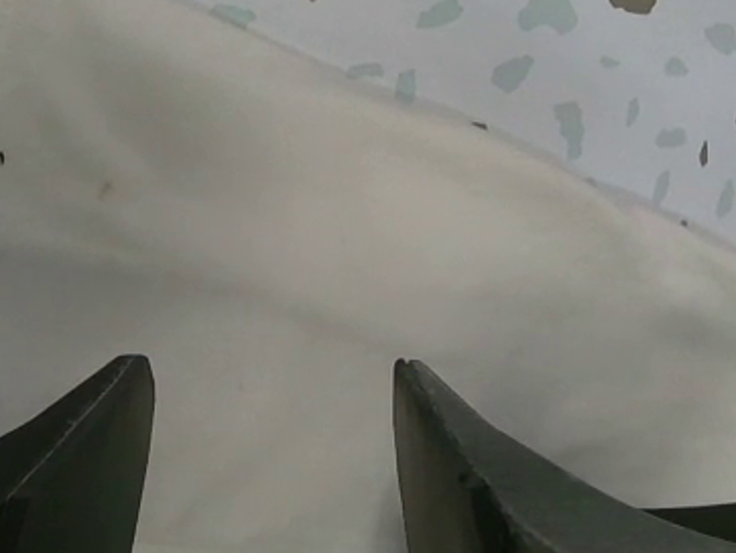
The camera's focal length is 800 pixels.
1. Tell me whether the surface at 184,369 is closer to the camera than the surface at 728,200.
yes
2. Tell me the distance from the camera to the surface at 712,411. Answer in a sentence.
The camera sees the surface at 712,411 at a depth of 31.7 centimeters.
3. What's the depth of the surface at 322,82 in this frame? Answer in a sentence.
The picture puts the surface at 322,82 at a depth of 20.2 centimeters.
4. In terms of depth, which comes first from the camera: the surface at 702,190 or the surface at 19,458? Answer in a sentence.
When the surface at 702,190 and the surface at 19,458 are compared by distance to the camera, the closer is the surface at 19,458.
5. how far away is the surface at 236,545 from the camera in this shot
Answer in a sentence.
The camera sees the surface at 236,545 at a depth of 22.2 centimeters.
